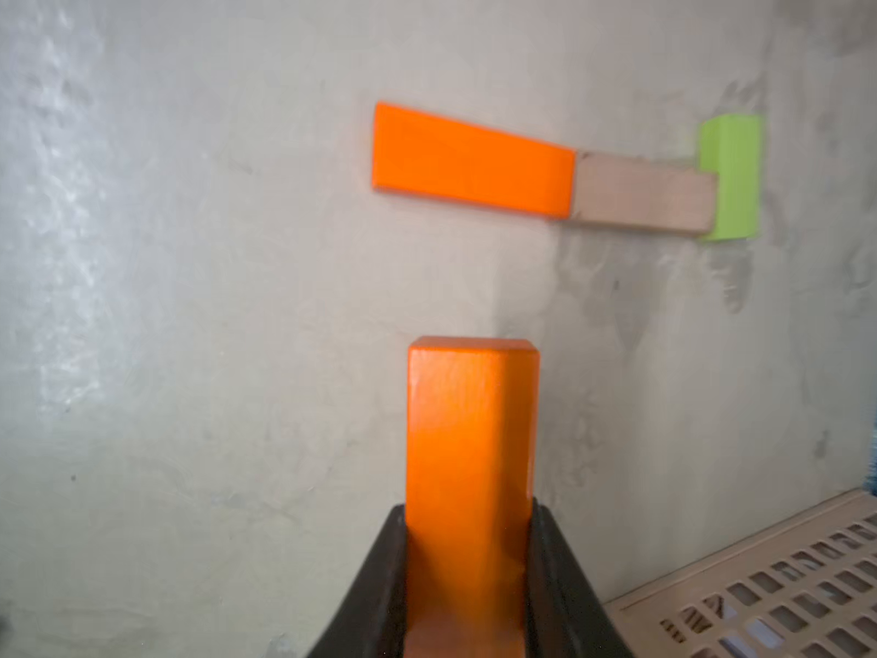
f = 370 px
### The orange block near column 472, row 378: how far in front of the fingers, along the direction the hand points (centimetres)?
About 0.6 centimetres

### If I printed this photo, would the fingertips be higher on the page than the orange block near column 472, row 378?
No

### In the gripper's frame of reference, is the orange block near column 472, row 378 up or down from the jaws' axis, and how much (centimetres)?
Up by 4.2 centimetres

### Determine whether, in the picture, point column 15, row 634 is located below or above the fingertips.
Below

